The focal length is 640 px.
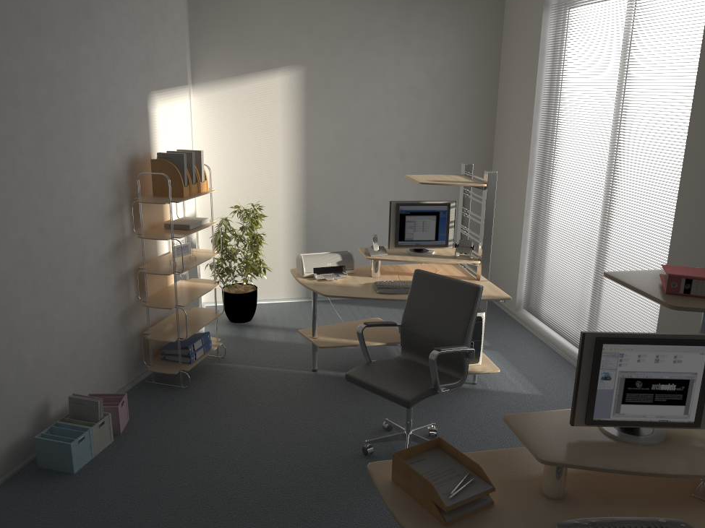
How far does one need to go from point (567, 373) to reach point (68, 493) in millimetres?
3627

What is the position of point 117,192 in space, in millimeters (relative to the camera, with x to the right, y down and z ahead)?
(-1599, -487, 4354)

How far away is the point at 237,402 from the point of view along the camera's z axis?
4485 mm

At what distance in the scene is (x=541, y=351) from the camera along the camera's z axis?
17.9 feet

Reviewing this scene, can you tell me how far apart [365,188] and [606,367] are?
4.36 meters

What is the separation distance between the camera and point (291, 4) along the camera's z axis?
5.87 meters

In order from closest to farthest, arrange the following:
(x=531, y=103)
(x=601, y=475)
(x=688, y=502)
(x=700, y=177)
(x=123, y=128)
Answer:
(x=688, y=502) → (x=601, y=475) → (x=700, y=177) → (x=123, y=128) → (x=531, y=103)

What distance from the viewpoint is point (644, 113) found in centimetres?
437

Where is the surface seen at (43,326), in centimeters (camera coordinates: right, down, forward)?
(-183, 37, 377)

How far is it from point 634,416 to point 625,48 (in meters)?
3.30

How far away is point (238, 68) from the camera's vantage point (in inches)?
233

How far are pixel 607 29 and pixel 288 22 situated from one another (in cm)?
276

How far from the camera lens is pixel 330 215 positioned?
21.2 ft

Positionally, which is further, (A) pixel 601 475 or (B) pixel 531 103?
(B) pixel 531 103

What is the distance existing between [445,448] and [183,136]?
142 inches

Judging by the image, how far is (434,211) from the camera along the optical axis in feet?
16.2

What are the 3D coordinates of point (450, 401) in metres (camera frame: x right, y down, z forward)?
(0.70, 0.98, 4.57)

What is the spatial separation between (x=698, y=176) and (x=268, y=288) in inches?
160

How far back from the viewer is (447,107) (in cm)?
641

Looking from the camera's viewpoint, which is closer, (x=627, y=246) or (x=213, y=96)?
(x=627, y=246)

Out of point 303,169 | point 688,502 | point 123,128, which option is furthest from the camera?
point 303,169

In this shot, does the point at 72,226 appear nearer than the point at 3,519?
No

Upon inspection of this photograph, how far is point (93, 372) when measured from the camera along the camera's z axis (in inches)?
168
